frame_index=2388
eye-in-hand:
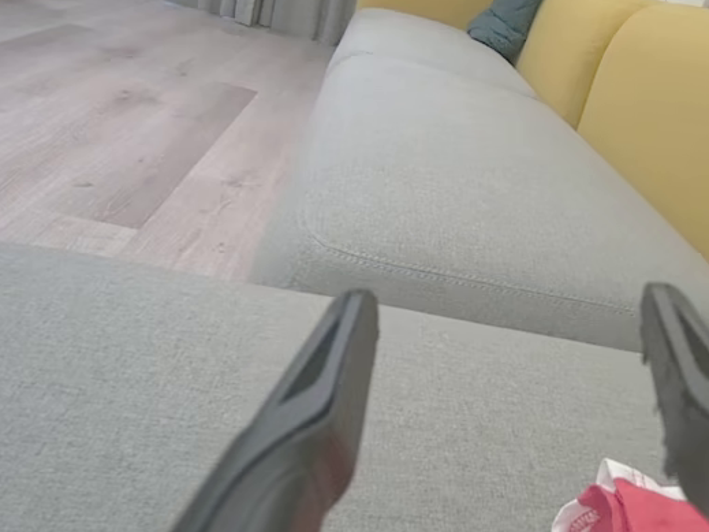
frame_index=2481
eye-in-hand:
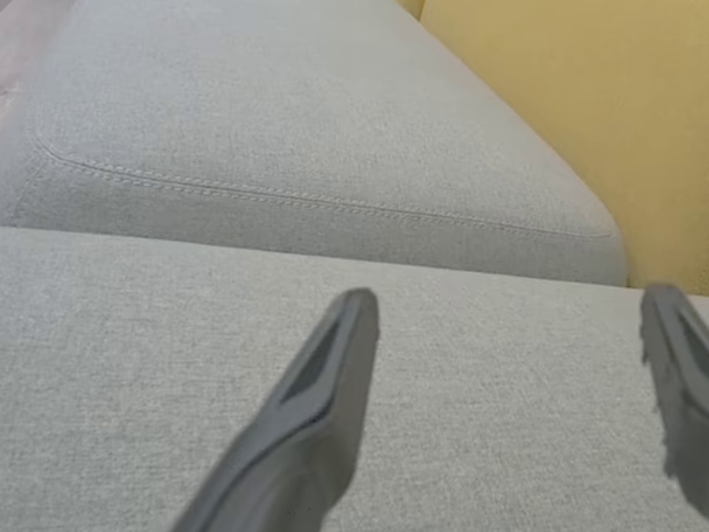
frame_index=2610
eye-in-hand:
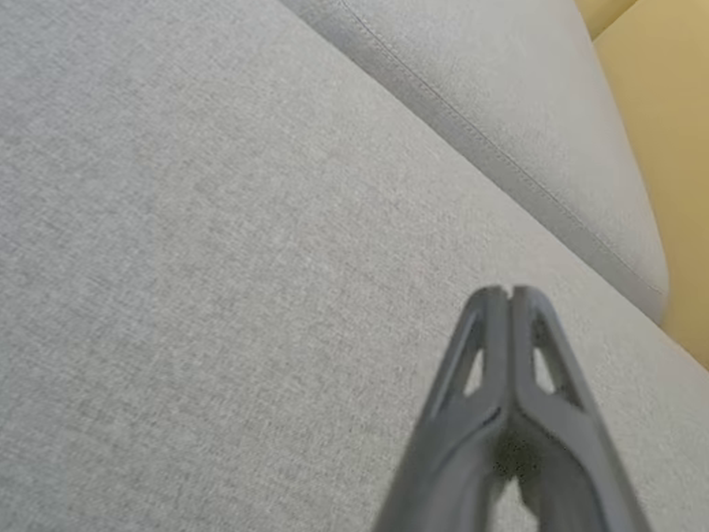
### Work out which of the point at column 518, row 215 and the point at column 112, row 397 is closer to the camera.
the point at column 112, row 397

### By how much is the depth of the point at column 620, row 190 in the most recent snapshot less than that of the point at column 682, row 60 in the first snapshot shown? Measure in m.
0.38 metres

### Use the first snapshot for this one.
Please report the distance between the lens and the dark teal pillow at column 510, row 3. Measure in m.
~2.31 metres

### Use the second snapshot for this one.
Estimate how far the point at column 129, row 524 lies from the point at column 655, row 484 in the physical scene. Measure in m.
~0.19 metres

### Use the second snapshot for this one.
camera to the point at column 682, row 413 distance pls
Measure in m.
~0.08 metres

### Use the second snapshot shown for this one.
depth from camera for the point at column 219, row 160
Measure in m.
~0.53 metres

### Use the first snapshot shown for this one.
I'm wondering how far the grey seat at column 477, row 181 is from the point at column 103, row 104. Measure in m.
~1.39 metres

